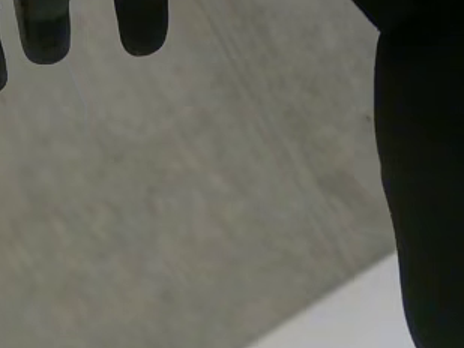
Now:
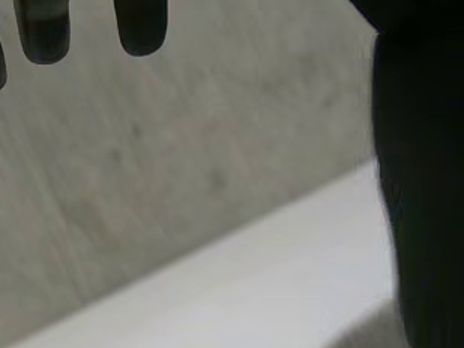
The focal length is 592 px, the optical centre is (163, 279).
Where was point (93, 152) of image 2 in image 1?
[345, 119]
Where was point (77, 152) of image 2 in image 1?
[329, 122]
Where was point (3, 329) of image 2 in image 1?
[274, 307]
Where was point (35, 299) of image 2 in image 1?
[301, 275]
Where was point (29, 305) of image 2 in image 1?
[296, 281]
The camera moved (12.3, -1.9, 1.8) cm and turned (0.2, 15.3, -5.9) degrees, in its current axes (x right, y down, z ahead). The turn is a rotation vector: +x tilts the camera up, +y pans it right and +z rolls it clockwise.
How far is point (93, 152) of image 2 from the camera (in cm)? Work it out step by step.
Same point in image 1: (345, 119)
Lens distortion: small
Corrected for the turn = (345, 119) rotated by (-0.2, -15.3, 5.9) degrees = (196, 139)
Disparity in x = 196 - 93 = 103 px
Pixels from centre = 196 - 163 = 33 px
Depth = (focal length * move right - pixels from centre * move ahead) / disparity = (592 * 12.3 - 33 * 1.8) / 103 = (7281.6 - 59.4) / 103 = 7222.2 / 103 = 70.1 cm
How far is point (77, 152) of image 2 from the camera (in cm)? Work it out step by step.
Same point in image 1: (329, 122)
Lens distortion: small
Corrected for the turn = (329, 122) rotated by (-0.2, -15.3, 5.9) degrees = (181, 140)
Disparity in x = 181 - 77 = 104 px
Pixels from centre = 181 - 163 = 18 px
Depth = (focal length * move right - pixels from centre * move ahead) / disparity = (592 * 12.3 - 18 * 1.8) / 104 = (7281.6 - 32.4) / 104 = 7249.2 / 104 = 69.7 cm
